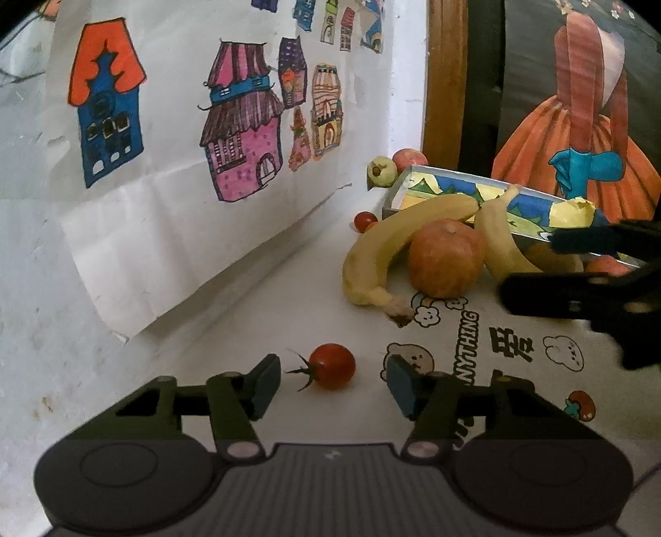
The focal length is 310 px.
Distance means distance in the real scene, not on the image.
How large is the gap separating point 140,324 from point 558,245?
261mm

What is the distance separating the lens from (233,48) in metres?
0.143

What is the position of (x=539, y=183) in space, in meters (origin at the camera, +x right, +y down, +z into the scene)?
(0.567, -0.285, 0.667)

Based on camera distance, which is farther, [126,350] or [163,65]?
[126,350]

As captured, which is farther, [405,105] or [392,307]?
[405,105]

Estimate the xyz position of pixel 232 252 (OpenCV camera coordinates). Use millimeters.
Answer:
(-67, -23, 197)

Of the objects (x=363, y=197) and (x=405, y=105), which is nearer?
(x=363, y=197)

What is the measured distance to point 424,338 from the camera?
20.3 cm

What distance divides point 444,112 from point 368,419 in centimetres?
57.1

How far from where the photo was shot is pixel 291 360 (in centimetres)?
18.4

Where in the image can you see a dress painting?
(578, 124)

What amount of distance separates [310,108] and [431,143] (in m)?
0.379

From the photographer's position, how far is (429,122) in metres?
0.520

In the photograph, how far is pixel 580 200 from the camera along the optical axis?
1.307 feet

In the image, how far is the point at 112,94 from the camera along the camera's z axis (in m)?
0.092

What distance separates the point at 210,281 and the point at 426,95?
0.540 metres

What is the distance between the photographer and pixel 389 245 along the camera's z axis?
24.8cm

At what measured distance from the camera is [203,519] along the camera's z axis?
0.037 metres
